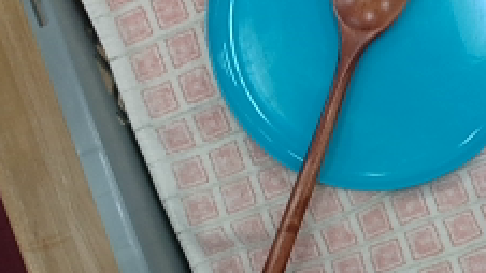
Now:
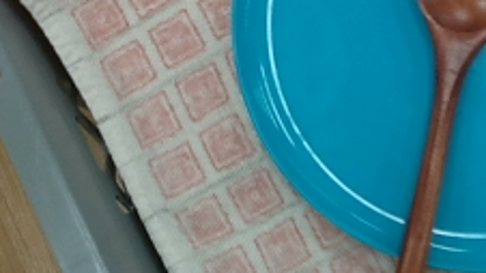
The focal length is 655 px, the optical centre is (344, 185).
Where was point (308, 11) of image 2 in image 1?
[259, 2]
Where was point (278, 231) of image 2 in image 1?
[225, 148]
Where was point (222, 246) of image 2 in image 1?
[186, 154]
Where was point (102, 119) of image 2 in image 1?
[112, 58]
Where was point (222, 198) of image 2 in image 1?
[189, 122]
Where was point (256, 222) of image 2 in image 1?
[211, 141]
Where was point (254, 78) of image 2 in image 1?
[218, 43]
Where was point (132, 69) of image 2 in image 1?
[136, 26]
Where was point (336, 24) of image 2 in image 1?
[277, 13]
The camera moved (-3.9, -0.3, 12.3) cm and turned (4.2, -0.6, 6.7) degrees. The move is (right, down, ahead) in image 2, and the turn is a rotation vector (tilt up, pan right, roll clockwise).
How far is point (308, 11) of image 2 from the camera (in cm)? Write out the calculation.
In image 1: (259, 2)
Lens distortion: small
With the camera's turn undone = (259, 2) rotated by (-4.2, 0.6, -6.7) degrees = (250, 63)
Parallax in x = 250 − 308 = -58 px
Pixels from centre = 250 − 344 = -94 px
Depth = (focal length × move right − pixels from centre × move ahead) ÷ parallax = (655 × (-3.9) − (-94) × 12.3) ÷ (-58) = (-2554.5 − (-1156.2)) ÷ (-58) = -1398.3 ÷ (-58) = 24.1 cm
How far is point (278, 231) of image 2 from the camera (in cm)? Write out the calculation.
In image 1: (225, 148)
Lens distortion: small
With the camera's turn undone = (225, 148) rotated by (-4.2, 0.6, -6.7) degrees = (231, 210)
Parallax in x = 231 − 278 = -47 px
Pixels from centre = 231 − 344 = -113 px
Depth = (focal length × move right − pixels from centre × move ahead) ÷ parallax = (655 × (-3.9) − (-113) × 12.3) ÷ (-47) = (-2554.5 − (-1389.9)) ÷ (-47) = -1164.6 ÷ (-47) = 24.8 cm
